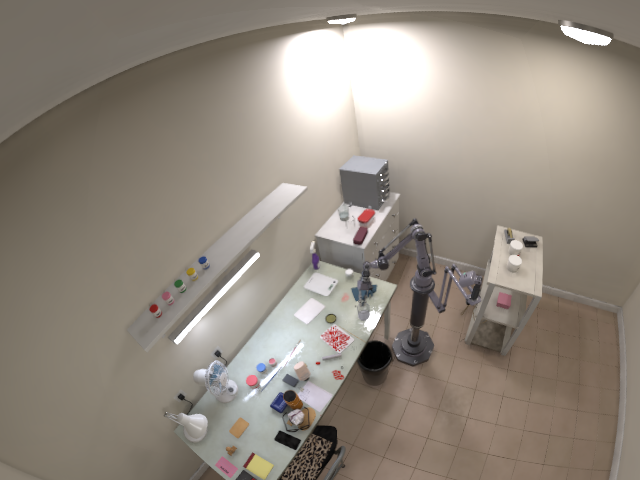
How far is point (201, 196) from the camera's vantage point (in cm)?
140.9

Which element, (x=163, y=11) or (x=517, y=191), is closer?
(x=163, y=11)

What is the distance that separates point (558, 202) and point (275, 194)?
2.285 m

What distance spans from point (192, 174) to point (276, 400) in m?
1.320

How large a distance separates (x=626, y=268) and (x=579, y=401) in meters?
1.320

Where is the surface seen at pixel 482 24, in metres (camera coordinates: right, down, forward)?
(1.126, -1.493, 1.460)

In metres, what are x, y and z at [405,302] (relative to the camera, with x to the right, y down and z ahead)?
(0.849, 0.621, 2.827)

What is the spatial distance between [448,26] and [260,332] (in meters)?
2.578

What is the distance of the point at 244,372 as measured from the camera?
1.749m

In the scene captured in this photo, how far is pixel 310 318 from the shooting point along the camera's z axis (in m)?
1.998

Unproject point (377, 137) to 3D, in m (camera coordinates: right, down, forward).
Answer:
(0.526, -0.938, 2.576)

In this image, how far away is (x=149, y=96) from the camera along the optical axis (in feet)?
3.329

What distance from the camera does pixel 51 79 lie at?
0.280 meters

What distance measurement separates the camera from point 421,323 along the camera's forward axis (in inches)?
81.97

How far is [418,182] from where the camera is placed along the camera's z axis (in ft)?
8.681

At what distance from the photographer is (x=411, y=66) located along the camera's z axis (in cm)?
197.2

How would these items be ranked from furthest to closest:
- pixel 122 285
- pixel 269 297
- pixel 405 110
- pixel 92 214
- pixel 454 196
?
pixel 454 196 → pixel 405 110 → pixel 269 297 → pixel 122 285 → pixel 92 214

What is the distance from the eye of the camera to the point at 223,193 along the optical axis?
1.529 meters

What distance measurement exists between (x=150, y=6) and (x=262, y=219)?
144.6 centimetres

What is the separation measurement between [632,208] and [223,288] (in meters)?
3.182

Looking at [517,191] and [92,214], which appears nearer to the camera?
[92,214]

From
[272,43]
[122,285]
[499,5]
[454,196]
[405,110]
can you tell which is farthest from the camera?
[454,196]

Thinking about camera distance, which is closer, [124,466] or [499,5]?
[499,5]
